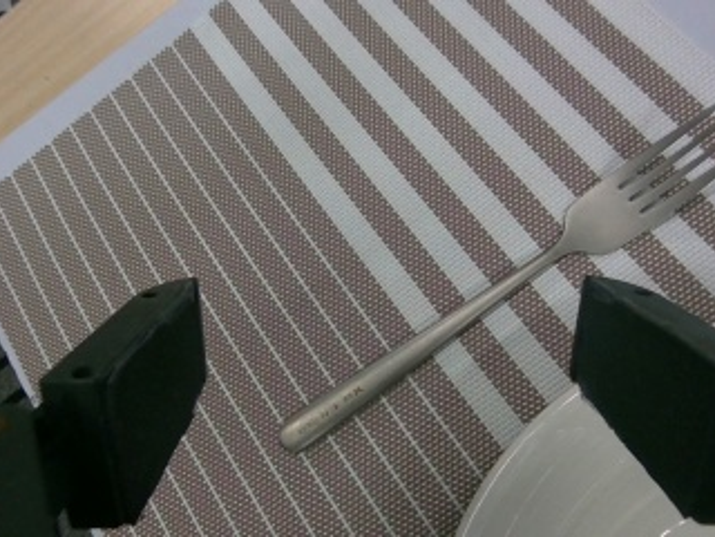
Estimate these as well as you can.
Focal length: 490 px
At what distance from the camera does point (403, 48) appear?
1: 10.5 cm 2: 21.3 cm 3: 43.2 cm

2: 21.3 cm

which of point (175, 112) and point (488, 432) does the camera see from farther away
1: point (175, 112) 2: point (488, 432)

1: point (175, 112)

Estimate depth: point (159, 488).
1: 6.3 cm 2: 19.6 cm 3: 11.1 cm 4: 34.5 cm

2: 19.6 cm

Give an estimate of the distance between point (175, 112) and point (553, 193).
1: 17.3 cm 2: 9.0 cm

1: 17.3 cm

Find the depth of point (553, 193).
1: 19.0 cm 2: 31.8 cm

1: 19.0 cm

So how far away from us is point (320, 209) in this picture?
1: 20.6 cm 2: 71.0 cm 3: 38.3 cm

1: 20.6 cm

